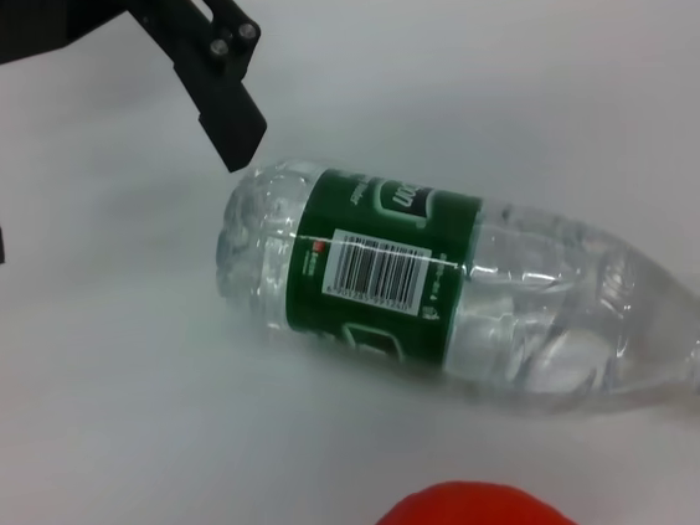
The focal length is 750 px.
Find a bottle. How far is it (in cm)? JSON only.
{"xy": [521, 302], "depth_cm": 22.9}
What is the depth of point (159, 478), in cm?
26.3
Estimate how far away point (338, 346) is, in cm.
28.1
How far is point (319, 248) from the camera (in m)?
0.237
